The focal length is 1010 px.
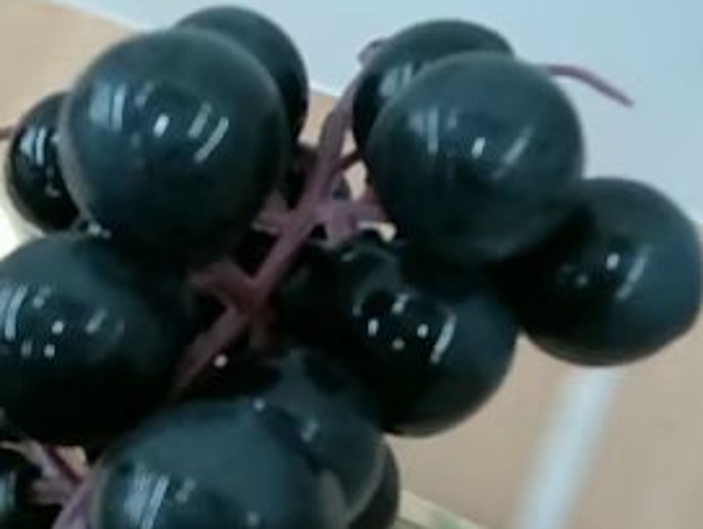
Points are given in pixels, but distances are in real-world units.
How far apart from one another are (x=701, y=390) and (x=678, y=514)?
1.82 inches

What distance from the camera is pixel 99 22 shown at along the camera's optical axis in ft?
1.41

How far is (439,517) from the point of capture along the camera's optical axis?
31.5cm

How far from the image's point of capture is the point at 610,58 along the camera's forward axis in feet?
1.15

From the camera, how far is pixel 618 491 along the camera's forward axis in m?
0.35

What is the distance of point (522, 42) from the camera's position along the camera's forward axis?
1.182 feet

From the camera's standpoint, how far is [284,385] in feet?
0.31

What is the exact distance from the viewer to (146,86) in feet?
0.29

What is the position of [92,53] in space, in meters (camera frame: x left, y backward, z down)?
(0.111, -0.421, -0.090)

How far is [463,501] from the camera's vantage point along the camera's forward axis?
1.117 feet

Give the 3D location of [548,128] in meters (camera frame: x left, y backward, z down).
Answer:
(-0.017, -0.096, -0.012)

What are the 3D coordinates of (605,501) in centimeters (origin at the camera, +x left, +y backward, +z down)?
(-8.2, -34.5, 7.8)

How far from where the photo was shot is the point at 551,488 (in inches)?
13.61
